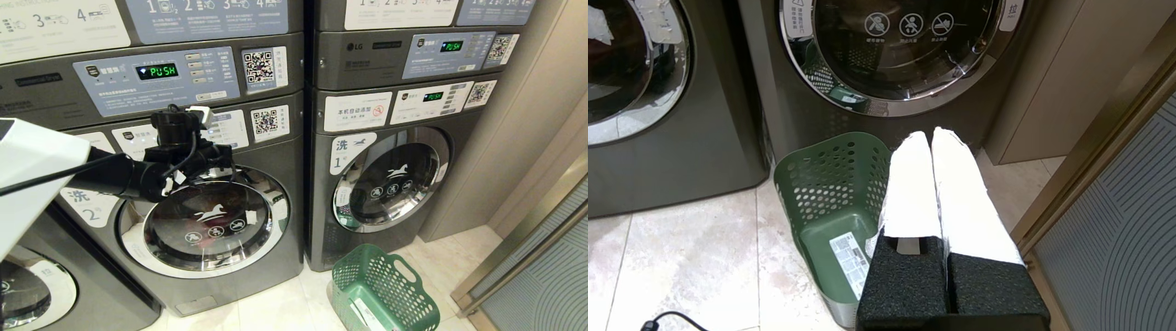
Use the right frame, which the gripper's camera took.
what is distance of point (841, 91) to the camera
82.8 cm
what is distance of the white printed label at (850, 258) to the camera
99.3 cm
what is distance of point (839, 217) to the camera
105.5 cm
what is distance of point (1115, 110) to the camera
56.0 cm
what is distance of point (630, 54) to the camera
69.3 cm
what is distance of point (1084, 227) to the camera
75.3 cm
